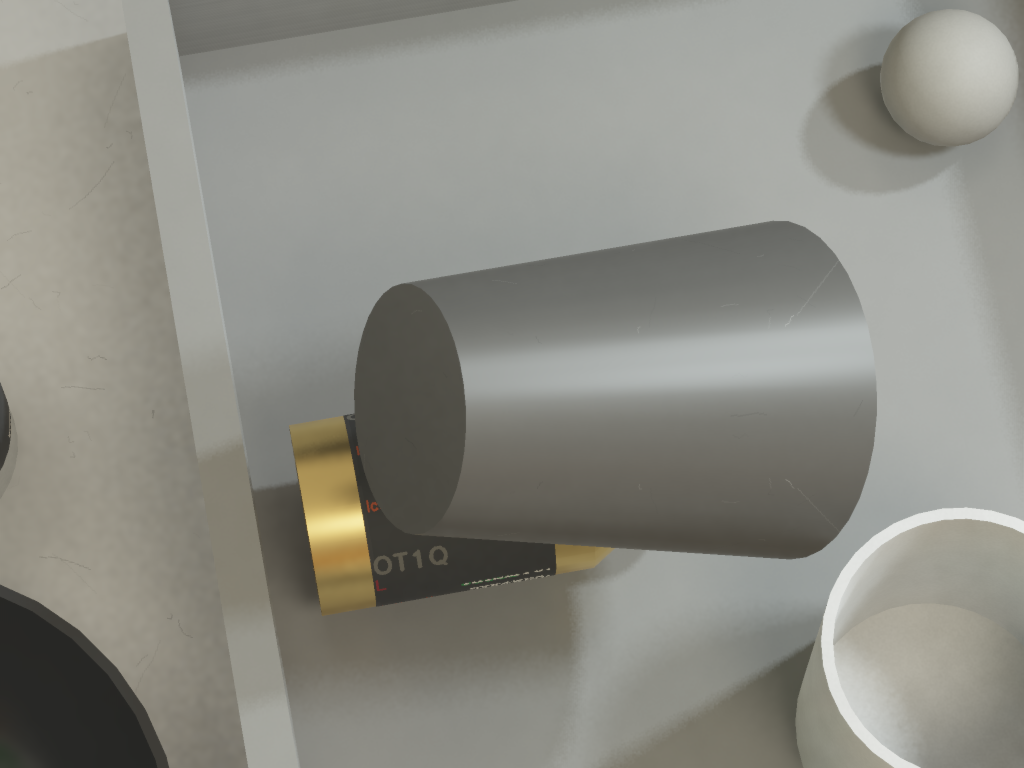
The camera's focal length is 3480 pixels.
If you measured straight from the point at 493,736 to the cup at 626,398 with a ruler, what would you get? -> Around 15.1 centimeters
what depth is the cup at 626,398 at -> Around 84.4 centimeters
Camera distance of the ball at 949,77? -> Around 98.8 centimeters
